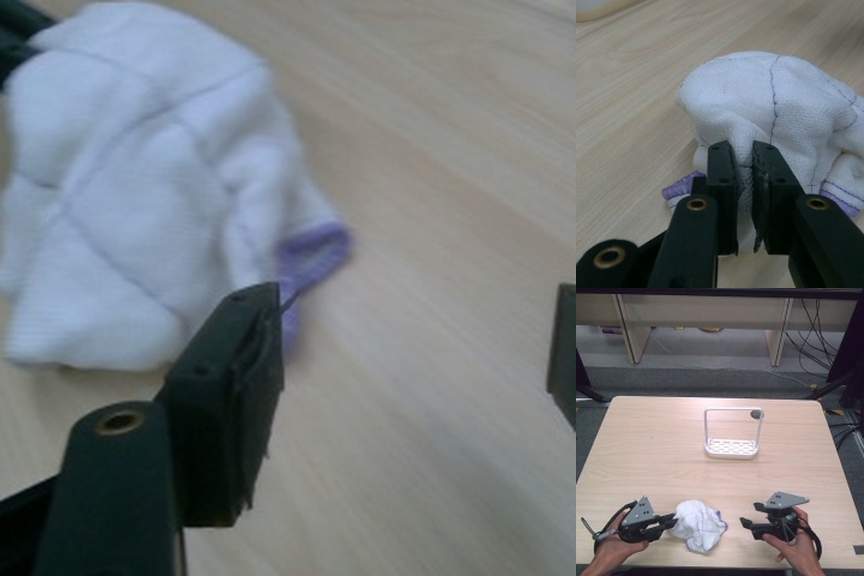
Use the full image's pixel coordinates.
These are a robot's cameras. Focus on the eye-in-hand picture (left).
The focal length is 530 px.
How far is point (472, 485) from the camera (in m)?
0.139
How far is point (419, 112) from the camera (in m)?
0.227
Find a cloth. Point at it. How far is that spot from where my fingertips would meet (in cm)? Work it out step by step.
Where the fingertips would meet: at (410, 315), depth ≈ 11.2 cm
Cloth: at (134, 200), depth ≈ 16.0 cm
Ahead = object depth - fingertip depth = 16.0 - 11.2 = 4.8 cm
Right of the fingertips ≈ -8.0 cm
Down from the fingertips ≈ -3.2 cm
Distance = sqrt(ahead^2 + right^2 + down^2) = sqrt(4.8^2 + (-8.0)^2 + (-3.2)^2) = 9.9 cm
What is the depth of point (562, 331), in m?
0.098
